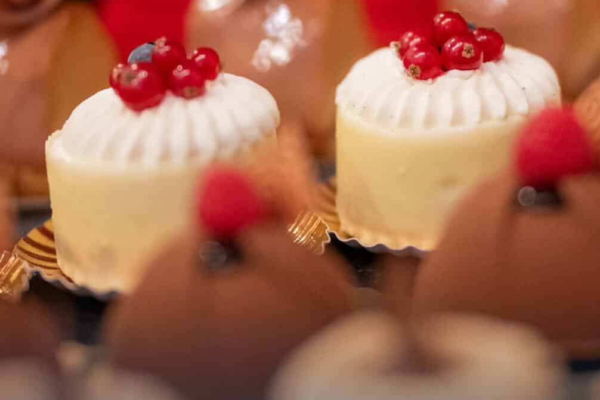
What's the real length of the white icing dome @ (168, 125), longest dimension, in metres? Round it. 0.06 m
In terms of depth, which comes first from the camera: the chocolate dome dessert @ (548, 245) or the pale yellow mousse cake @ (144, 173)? the chocolate dome dessert
